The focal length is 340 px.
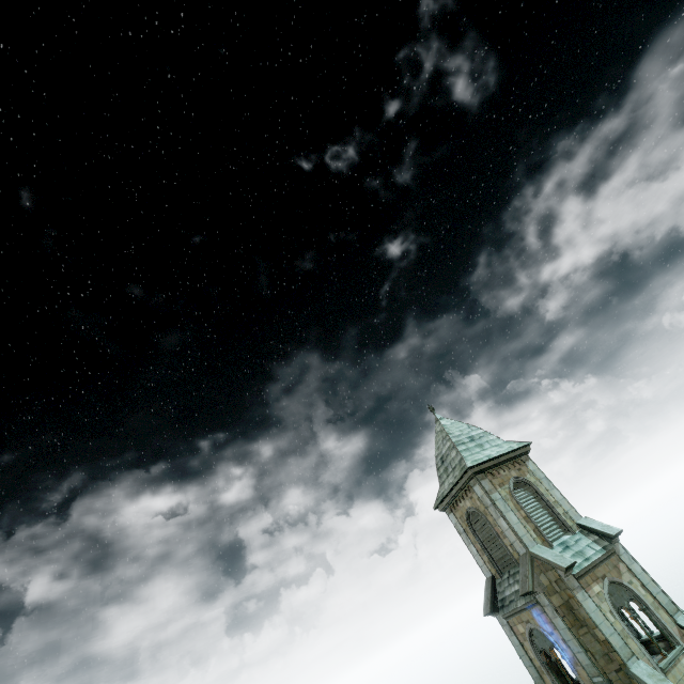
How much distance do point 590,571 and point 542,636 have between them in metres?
4.17

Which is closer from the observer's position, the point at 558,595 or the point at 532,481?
the point at 558,595

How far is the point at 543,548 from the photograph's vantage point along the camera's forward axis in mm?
18078

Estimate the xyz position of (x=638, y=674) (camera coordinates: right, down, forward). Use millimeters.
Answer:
(12296, 13803, 14180)

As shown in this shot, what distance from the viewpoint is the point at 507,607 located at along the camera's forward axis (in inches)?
746

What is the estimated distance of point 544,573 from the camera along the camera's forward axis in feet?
57.6

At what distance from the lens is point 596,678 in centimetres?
1501

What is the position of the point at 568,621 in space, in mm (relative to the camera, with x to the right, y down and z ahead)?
(10668, 13190, 16141)

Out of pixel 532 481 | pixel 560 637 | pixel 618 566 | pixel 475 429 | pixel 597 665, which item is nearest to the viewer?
pixel 597 665

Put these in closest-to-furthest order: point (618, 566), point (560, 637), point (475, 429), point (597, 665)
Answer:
point (597, 665) → point (560, 637) → point (618, 566) → point (475, 429)

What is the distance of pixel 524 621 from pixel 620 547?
6.54 meters

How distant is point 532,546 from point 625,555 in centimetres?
484

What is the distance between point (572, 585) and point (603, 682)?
135 inches

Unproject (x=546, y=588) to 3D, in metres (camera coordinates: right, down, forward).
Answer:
(10.18, 12.26, 17.02)

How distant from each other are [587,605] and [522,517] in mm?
4387

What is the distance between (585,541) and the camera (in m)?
18.7

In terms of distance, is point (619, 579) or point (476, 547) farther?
point (476, 547)

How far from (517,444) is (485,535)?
631cm

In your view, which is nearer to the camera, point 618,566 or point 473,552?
point 618,566

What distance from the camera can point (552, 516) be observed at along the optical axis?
20.0 meters

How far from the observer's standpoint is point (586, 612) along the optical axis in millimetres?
15805

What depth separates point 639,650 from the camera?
15.1 meters

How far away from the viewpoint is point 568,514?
2023cm
